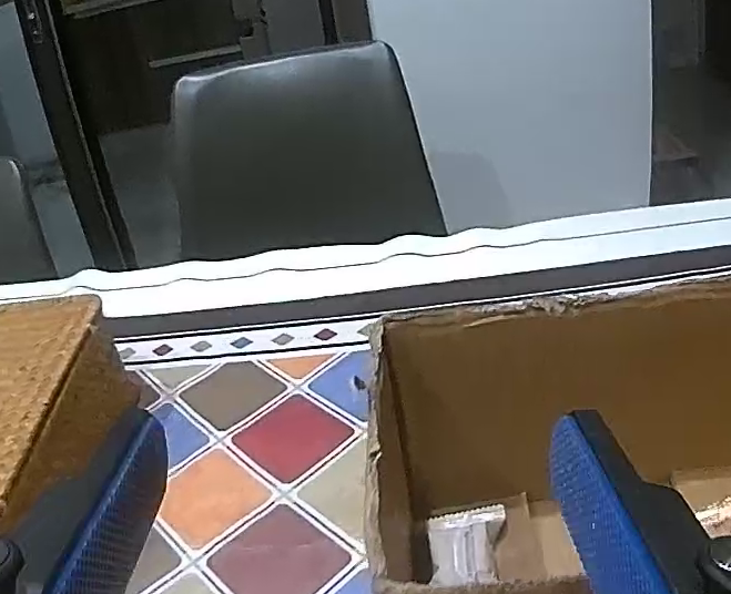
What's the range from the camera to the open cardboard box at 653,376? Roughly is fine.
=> The camera is 33 cm from the open cardboard box at 653,376.
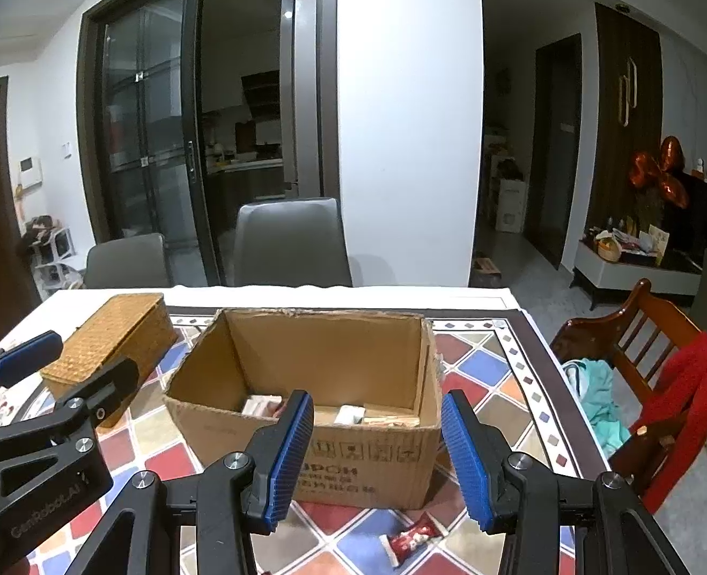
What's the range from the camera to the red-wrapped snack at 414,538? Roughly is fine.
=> The camera is 24 cm from the red-wrapped snack at 414,538.
